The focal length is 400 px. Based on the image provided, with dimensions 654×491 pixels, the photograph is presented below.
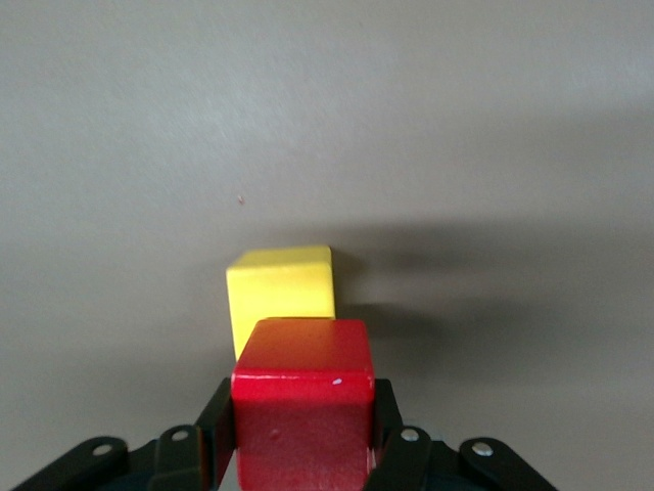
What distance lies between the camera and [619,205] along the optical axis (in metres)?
0.229

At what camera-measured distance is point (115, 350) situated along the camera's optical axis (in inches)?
9.68

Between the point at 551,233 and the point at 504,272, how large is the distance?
0.115 ft

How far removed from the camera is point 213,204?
229 mm

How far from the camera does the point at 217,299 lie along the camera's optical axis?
24.0 cm

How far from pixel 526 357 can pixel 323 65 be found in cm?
21.2

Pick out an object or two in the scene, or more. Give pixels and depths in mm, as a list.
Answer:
- yellow cube (281, 292): 184 mm
- red block (302, 408): 138 mm

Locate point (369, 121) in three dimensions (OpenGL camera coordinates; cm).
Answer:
(2.2, 7.1, -21.9)

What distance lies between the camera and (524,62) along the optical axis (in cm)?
21.4

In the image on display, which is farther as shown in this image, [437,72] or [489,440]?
[437,72]

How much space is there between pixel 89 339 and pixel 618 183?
330 mm

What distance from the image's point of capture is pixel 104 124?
0.724 feet

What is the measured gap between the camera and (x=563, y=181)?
22.6 cm

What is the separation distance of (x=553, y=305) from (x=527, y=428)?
0.275 feet

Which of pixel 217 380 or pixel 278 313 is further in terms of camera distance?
pixel 217 380

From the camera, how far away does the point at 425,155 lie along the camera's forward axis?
22.3 cm

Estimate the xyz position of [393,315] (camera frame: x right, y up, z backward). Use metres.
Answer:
(0.039, -0.040, -0.241)

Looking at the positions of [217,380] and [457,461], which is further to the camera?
[217,380]
